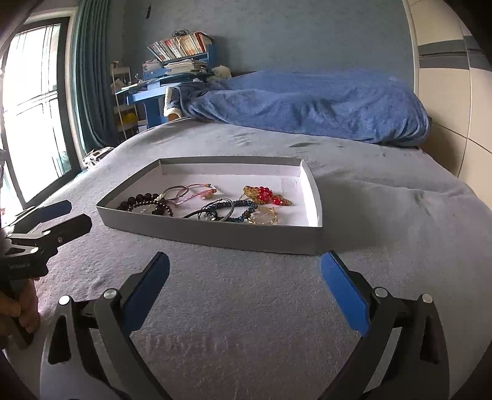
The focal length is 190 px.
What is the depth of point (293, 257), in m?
0.18
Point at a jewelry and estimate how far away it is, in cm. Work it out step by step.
Position in the image: (265, 215)
Edges: (250, 216), (277, 216)
Span in pixels = 277 − 250 = 27 px
Real span ≈ 3.3 cm
Distance = focal length × real span / span in pixels = 190 × 3.3 / 27 = 23.2 cm
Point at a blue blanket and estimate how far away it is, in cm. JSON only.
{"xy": [364, 106], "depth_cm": 64.6}
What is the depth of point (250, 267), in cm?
17.5
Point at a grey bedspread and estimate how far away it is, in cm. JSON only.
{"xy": [236, 324], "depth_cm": 12.5}
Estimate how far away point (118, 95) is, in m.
1.50
